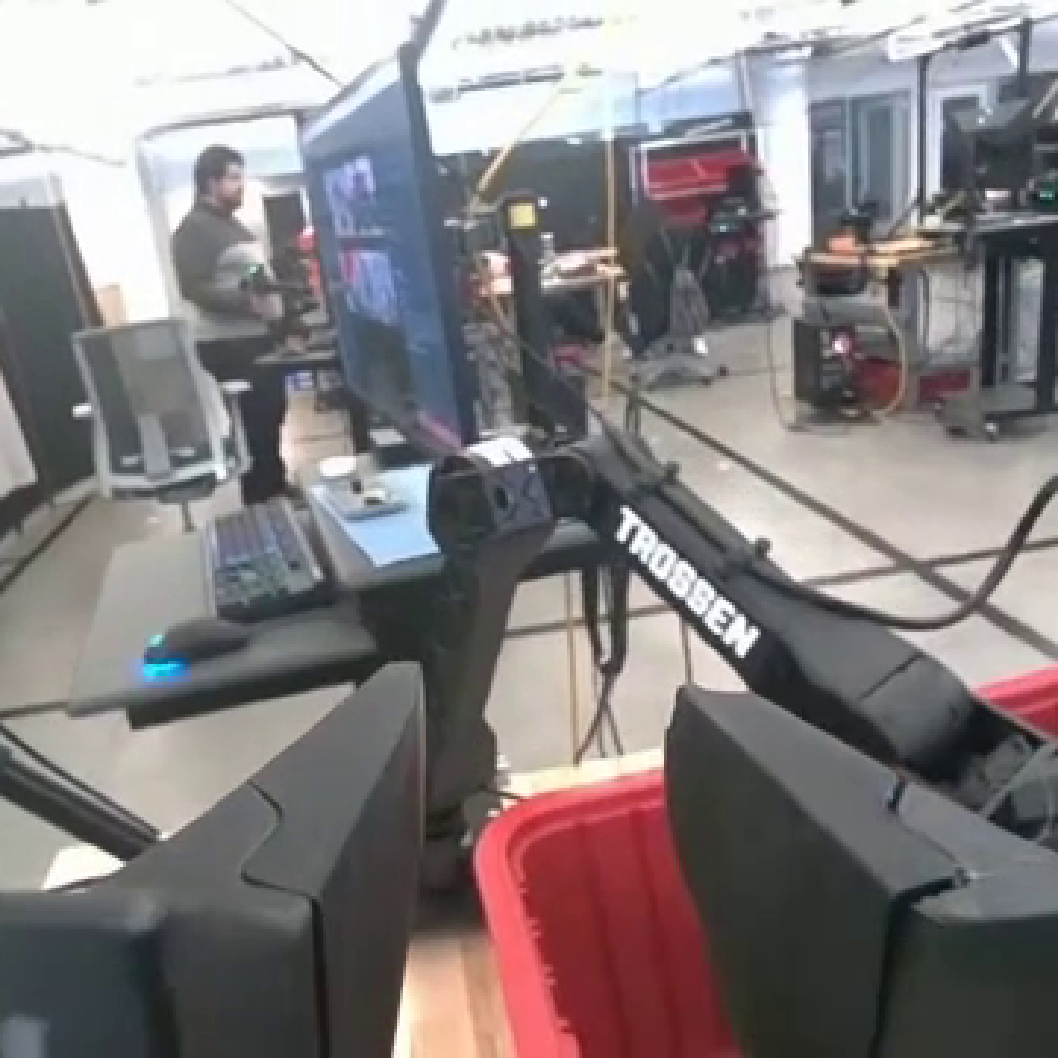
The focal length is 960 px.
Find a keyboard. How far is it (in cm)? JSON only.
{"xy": [268, 583], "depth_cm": 123.8}
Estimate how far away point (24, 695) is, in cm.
317.6
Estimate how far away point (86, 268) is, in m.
4.980
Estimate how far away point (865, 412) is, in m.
5.113
